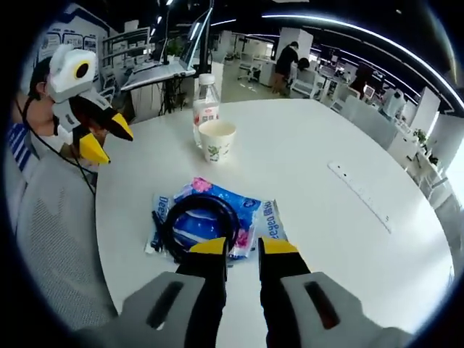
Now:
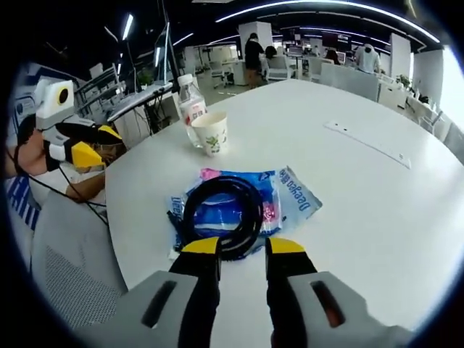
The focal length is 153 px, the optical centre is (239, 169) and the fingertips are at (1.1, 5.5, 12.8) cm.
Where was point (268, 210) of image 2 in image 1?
[241, 238]
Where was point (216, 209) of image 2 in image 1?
[197, 222]
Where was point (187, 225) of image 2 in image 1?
[167, 230]
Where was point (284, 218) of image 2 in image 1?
[253, 249]
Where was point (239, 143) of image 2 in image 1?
[239, 156]
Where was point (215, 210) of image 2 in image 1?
[196, 223]
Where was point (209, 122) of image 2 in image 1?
[215, 133]
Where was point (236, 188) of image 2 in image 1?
[219, 211]
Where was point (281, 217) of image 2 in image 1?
[251, 247]
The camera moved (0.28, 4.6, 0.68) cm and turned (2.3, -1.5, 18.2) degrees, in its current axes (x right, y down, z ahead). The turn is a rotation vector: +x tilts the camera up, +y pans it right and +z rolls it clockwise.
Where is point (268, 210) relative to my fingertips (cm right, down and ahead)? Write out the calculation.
In image 1: (241, 238)
Lens distortion: too large to triangulate
Estimated depth ≈ 18.9 cm
Right of the camera ≈ 3.7 cm
Down from the camera ≈ 5.2 cm
Offset = (right, down, depth) - fingertips = (3.7, 5.2, 18.9) - (1.1, 5.5, 12.8) = (2.6, -0.3, 6.1) cm
Between the fingers? no
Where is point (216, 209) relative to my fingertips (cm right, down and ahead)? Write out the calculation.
In image 1: (197, 222)
Lens distortion: too large to triangulate
Estimated depth ≈ 20.0 cm
Right of the camera = (x - centre x) · depth / focal length = (216 - 239) · 20.0 / 153 = -3.0 cm
Down from the camera = (y - centre y) · depth / focal length = (209 - 169) · 20.0 / 153 = 5.2 cm
Offset = (right, down, depth) - fingertips = (-3.0, 5.2, 20.0) - (1.1, 5.5, 12.8) = (-4.1, -0.3, 7.2) cm
Between the fingers? no
